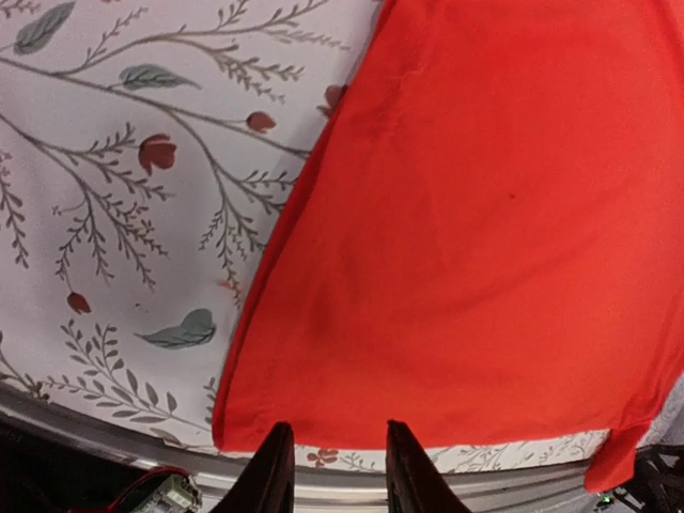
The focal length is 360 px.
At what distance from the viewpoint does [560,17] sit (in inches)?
4.58

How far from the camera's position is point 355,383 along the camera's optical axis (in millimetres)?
141

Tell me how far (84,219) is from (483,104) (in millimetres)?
140

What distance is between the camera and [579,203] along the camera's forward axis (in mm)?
150

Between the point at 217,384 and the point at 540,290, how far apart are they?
5.91 inches

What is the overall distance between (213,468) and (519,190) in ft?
0.59

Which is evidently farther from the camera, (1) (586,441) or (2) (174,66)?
(1) (586,441)

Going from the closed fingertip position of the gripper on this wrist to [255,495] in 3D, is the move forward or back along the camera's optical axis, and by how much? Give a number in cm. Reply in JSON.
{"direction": "back", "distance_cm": 3.5}

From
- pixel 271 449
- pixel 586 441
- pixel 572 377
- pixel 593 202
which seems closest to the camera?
pixel 271 449

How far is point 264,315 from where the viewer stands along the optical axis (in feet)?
0.39

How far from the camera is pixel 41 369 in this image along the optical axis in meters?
0.10

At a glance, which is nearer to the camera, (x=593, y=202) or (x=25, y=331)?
(x=25, y=331)

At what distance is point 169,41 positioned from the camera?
0.09 metres

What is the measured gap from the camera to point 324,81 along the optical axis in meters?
0.10

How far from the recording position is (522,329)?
0.16 m

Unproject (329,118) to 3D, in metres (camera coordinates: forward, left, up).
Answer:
(0.107, 0.003, 0.041)

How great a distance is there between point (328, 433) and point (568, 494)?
1.286 feet

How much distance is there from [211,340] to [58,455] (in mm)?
98

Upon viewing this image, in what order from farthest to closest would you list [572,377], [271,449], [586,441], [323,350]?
[586,441] > [572,377] > [323,350] > [271,449]

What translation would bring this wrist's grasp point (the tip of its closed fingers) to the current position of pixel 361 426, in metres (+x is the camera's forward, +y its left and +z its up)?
(0.057, -0.010, -0.027)

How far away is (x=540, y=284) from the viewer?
15.7 centimetres

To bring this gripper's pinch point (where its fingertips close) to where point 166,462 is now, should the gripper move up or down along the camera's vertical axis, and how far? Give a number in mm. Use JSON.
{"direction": "down", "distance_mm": 40}

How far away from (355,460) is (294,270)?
4.24 inches

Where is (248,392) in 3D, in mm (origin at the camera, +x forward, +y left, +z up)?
(127, 34, -53)

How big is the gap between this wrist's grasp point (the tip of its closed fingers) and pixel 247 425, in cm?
5.6

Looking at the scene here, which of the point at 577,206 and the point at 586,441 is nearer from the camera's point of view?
the point at 577,206

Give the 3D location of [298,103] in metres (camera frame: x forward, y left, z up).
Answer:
(0.103, 0.012, 0.045)
